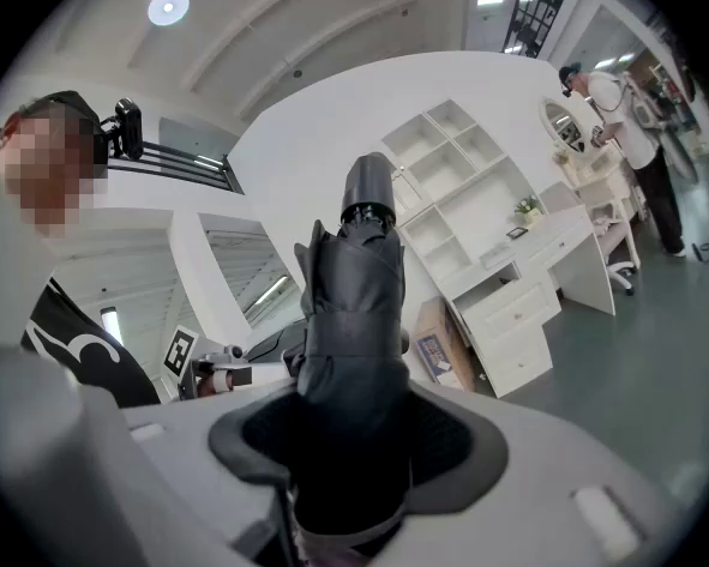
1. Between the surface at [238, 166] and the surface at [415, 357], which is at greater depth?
surface at [238, 166]
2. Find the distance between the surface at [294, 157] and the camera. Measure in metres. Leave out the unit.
1.72
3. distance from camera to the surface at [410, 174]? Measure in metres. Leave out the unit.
1.16
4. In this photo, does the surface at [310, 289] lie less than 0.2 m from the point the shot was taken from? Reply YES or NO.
YES
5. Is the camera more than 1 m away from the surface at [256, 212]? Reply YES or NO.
YES
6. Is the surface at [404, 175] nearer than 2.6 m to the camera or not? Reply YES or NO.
YES
